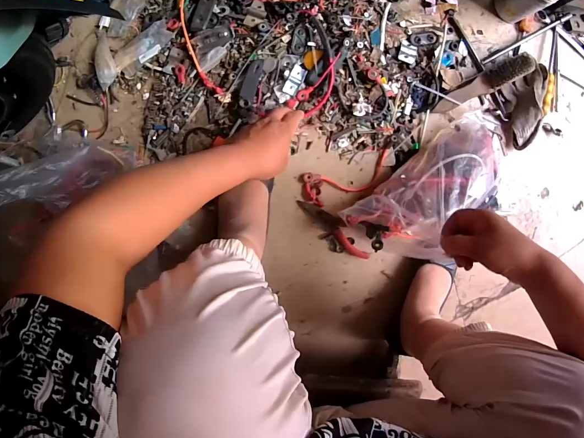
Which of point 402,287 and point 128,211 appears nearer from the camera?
point 128,211

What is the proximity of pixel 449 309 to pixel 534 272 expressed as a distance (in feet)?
1.123

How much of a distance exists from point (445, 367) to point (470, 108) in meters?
0.432

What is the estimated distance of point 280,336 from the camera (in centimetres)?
22.0

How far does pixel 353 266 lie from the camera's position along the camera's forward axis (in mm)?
587

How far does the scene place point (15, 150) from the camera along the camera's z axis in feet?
1.319

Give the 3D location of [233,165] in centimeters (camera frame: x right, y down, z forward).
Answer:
(-6.2, -5.7, 35.9)

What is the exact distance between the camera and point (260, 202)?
503 mm

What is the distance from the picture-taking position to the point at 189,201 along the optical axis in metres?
0.308

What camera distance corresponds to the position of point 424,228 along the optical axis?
1.689 ft

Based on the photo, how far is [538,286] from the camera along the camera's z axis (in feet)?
0.942

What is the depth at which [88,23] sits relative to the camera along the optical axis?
49.4 cm

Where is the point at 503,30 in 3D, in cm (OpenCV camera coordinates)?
(41.3, -35.6, 48.9)

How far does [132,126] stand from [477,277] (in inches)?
27.74

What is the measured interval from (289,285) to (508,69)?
1.821 ft

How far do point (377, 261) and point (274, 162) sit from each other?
0.280m

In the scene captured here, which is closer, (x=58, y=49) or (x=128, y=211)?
(x=128, y=211)

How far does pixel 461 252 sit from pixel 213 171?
0.944 ft

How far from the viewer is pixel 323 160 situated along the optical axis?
55.2cm

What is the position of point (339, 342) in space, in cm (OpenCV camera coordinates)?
(9.1, 23.3, 61.6)
